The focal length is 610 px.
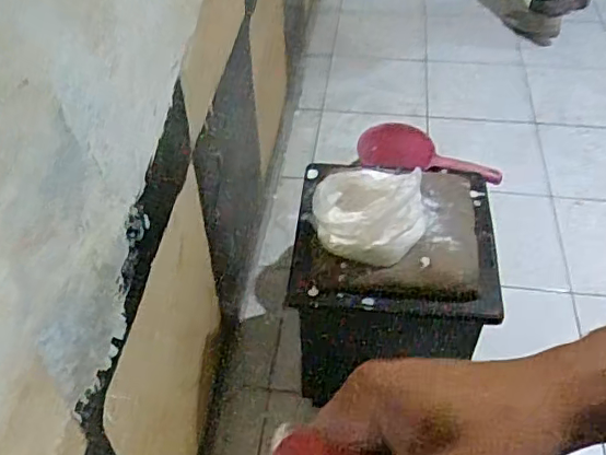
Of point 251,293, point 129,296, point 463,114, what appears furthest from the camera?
point 463,114

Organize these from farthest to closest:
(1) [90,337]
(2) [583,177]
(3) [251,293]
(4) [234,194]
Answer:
(2) [583,177], (4) [234,194], (3) [251,293], (1) [90,337]

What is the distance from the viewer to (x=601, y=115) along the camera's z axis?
1.793 metres

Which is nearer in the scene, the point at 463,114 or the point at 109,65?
the point at 109,65

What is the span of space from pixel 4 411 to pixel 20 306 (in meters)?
0.071

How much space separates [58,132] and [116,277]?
0.175 m

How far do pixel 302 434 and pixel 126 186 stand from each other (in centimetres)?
40.3

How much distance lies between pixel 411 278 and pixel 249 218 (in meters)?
0.652

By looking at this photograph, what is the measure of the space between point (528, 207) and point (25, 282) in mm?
1429

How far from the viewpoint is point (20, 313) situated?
419 millimetres

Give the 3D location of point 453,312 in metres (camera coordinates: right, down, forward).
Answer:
(0.202, 0.114, 0.818)

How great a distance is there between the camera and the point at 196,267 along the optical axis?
0.961 metres

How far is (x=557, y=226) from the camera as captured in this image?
5.374ft

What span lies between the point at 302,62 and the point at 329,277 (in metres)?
1.100

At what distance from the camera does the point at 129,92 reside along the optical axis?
0.597 metres

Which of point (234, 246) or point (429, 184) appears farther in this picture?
point (234, 246)

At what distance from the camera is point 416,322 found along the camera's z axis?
82.5 centimetres

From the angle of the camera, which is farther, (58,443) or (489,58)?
(489,58)

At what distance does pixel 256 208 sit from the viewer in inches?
55.17

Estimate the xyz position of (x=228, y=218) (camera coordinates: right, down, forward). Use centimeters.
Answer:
(-17.0, -2.1, 138.7)

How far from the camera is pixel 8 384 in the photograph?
41.5 cm

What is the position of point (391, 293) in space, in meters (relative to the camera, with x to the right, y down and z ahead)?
(0.118, 0.089, 0.816)

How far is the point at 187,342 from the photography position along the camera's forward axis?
0.982m
